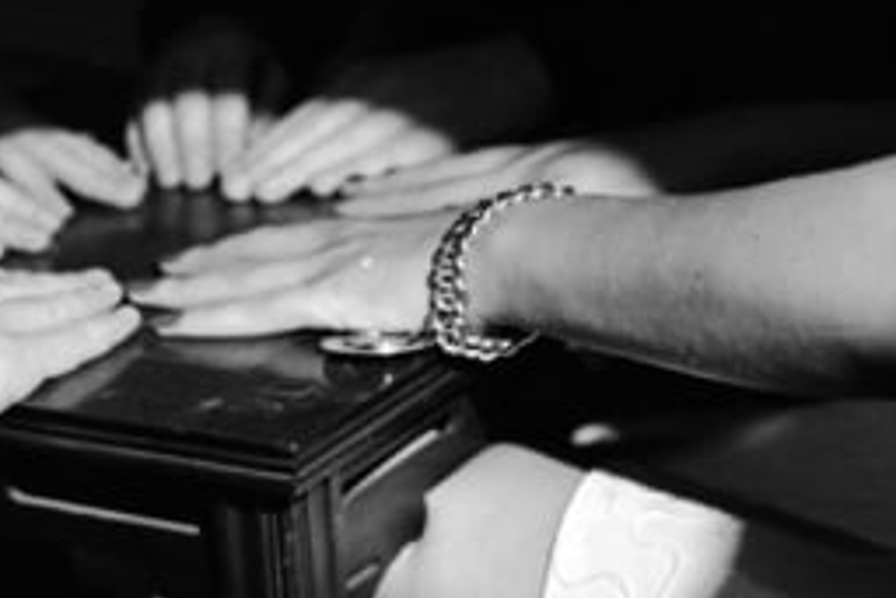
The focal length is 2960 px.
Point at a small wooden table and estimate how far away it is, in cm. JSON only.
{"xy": [222, 501], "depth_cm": 116.0}
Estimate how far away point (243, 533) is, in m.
1.161
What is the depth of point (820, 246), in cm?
110.7
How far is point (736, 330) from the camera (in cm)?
114.5
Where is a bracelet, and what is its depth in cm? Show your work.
Position in the image: (453, 281)
Edge pixels: (453, 354), (502, 194)
Span in the image = √((502 − 453)² + (354 − 194)²) = 167 px
Real span ≈ 7.0 cm
Distance = focal length × real span ÷ span in the image = 2960 × 7.0 ÷ 167 = 124.1 cm
